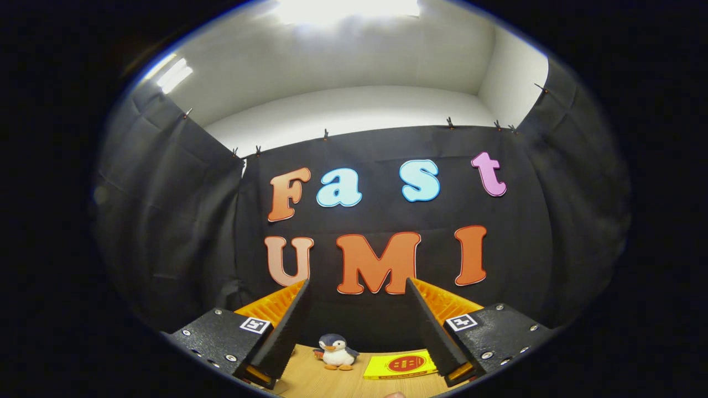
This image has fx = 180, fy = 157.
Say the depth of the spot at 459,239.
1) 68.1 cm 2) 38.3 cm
1) 68.1 cm
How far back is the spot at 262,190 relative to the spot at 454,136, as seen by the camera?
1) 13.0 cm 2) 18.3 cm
2) 18.3 cm
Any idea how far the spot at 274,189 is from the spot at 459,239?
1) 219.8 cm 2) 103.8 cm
2) 103.8 cm
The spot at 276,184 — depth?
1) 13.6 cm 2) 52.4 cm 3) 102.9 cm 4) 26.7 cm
3) 102.9 cm
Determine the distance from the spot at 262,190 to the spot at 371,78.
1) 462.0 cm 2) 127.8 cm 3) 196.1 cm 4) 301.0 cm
3) 196.1 cm
